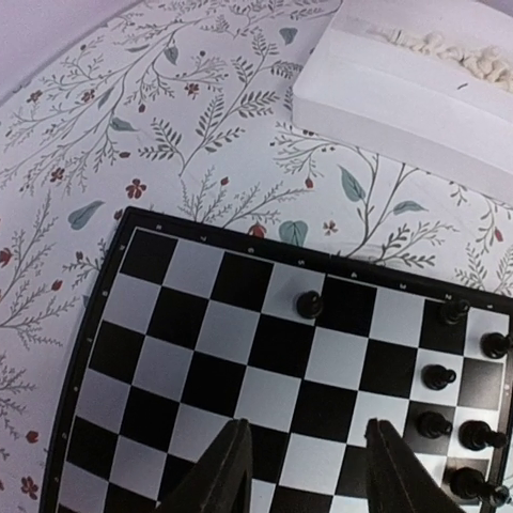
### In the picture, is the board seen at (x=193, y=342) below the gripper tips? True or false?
False

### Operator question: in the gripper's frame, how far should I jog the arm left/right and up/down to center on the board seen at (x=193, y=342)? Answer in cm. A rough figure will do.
7 centimeters to the left, 5 centimeters down

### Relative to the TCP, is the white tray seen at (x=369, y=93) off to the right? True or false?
True

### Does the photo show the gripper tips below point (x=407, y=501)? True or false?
False

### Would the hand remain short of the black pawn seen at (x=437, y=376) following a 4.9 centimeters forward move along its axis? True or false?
True

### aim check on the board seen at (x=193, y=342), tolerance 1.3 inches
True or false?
False

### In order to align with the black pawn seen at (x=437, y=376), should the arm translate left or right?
Right

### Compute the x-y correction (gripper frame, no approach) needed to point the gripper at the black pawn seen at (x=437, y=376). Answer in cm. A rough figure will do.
7 centimeters to the right, 6 centimeters down

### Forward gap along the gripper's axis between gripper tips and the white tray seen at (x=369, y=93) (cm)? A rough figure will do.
About 26 centimeters

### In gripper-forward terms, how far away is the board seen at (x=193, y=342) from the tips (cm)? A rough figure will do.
About 9 centimeters

